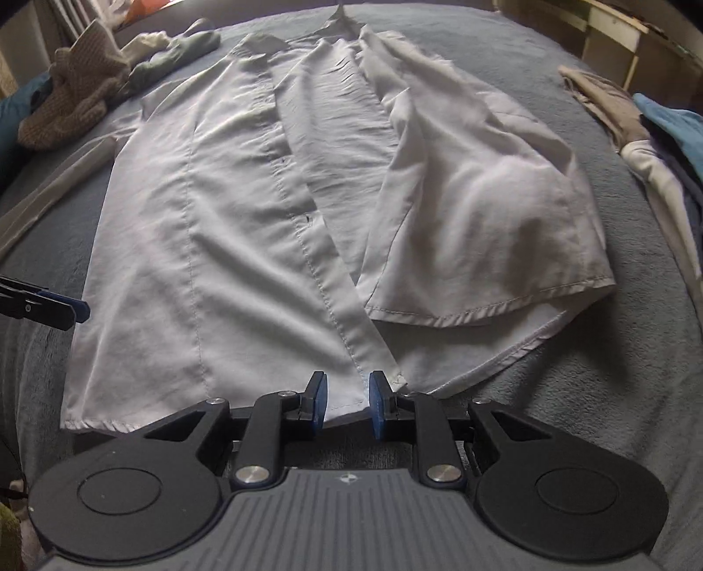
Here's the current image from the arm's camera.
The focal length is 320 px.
Operator: Of the two, the spot at pixel column 191, row 369 and the green garment at column 162, row 60, which is closest to the camera? Use a full sentence.
Robot: The nearer to the camera, of the spot at pixel column 191, row 369 and the green garment at column 162, row 60, is the spot at pixel column 191, row 369.
Operator: Please tell me the depth of the white button-up shirt at column 245, row 218 as seen from the camera. Use a full sentence.
Robot: The white button-up shirt at column 245, row 218 has a depth from the camera of 247 mm.
Operator: Which of the spot at pixel column 172, row 426 and the spot at pixel column 241, row 194 is the camera farther from? Use a full sentence.
Robot: Of the spot at pixel column 172, row 426 and the spot at pixel column 241, row 194, the more distant from the viewpoint is the spot at pixel column 241, row 194.
